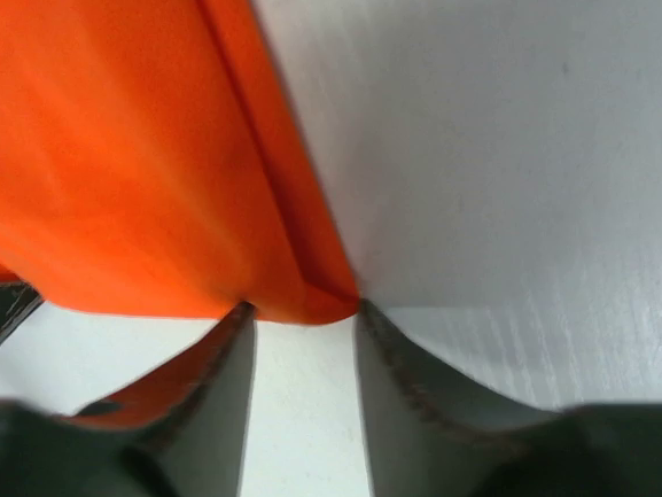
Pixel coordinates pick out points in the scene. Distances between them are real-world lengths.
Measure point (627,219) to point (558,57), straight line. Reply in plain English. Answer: About 0.035 m.
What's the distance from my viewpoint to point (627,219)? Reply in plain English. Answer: Its depth is about 0.100 m.
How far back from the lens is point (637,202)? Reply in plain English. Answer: Its depth is about 0.097 m.
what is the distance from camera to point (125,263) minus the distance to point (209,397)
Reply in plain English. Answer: Something like 0.093 m.
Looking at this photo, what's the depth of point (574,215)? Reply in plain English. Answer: Estimated at 0.104 m.
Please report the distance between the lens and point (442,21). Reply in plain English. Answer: I'd estimate 0.095 m.
